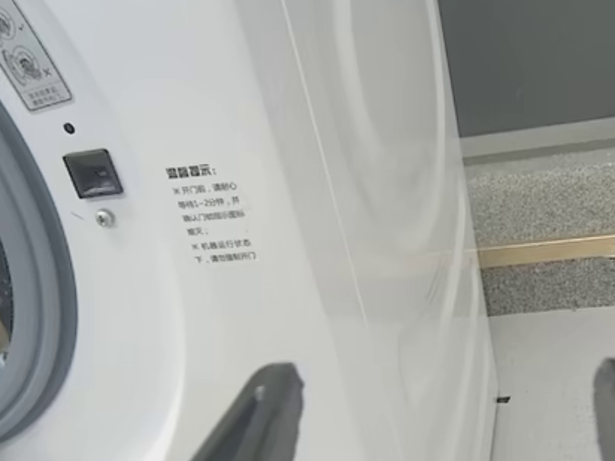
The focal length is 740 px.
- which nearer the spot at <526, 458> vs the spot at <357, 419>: spot at <357, 419>
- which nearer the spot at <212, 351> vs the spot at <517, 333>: spot at <212, 351>
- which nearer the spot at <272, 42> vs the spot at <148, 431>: spot at <272, 42>
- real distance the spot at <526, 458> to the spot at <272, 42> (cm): 60
